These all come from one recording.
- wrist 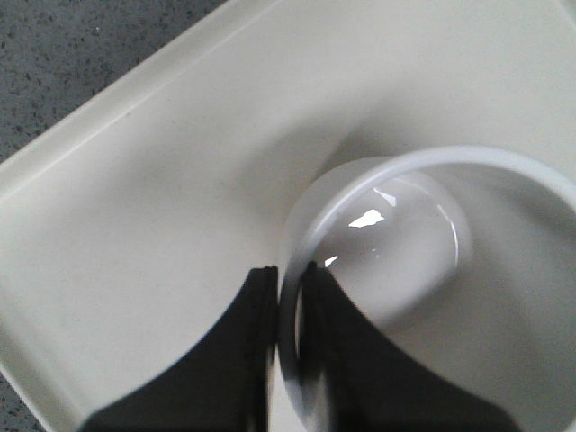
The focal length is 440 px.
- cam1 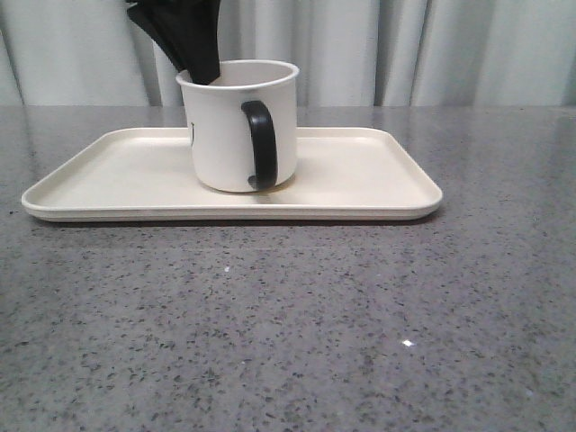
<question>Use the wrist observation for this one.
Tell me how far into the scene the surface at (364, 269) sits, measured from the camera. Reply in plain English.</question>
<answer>The image puts the surface at (364, 269) at a depth of 7.5 inches.</answer>
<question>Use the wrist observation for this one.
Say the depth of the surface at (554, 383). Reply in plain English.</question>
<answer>Along the camera's viewing axis, the surface at (554, 383) is 5.3 inches out.</answer>
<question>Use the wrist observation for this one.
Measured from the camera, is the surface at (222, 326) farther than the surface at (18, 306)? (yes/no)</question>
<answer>No</answer>
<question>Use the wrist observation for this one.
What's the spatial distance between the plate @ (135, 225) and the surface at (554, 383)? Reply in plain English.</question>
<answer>The straight-line distance between the plate @ (135, 225) and the surface at (554, 383) is 6.7 inches.</answer>
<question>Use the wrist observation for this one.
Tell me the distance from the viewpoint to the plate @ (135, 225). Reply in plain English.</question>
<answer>The camera sees the plate @ (135, 225) at a depth of 7.9 inches.</answer>
